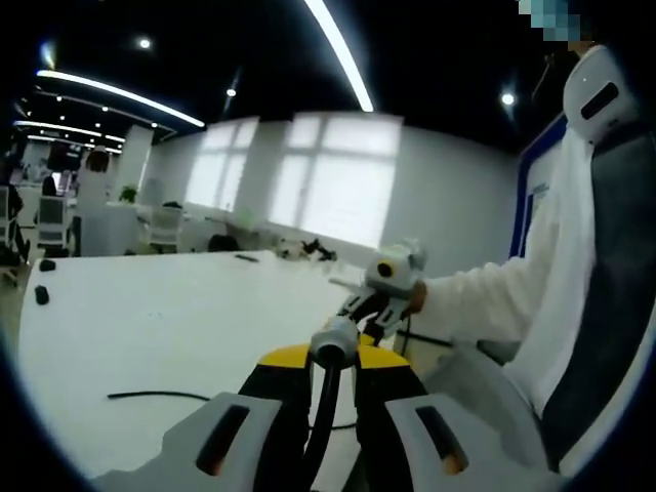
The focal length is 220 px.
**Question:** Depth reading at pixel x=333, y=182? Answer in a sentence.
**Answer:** Pixel x=333, y=182 sits 8.7 feet from the camera.

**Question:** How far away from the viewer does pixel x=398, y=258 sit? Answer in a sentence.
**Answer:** Looking through the camera, pixel x=398, y=258 is about 0.9 feet away.

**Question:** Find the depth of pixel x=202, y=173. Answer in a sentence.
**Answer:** Along the camera's viewing axis, pixel x=202, y=173 is 11.3 feet out.

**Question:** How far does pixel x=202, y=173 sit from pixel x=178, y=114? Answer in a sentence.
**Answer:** Pixel x=178, y=114 and pixel x=202, y=173 are 4.3 feet apart.

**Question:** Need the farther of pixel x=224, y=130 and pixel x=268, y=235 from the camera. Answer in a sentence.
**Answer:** Of pixel x=224, y=130 and pixel x=268, y=235, the one with the larger depth is pixel x=224, y=130.

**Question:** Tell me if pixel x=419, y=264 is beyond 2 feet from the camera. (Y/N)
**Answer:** N.

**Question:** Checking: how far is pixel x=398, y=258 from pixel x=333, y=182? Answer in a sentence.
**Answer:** A straight line from pixel x=398, y=258 to pixel x=333, y=182 would be 8.2 feet long.

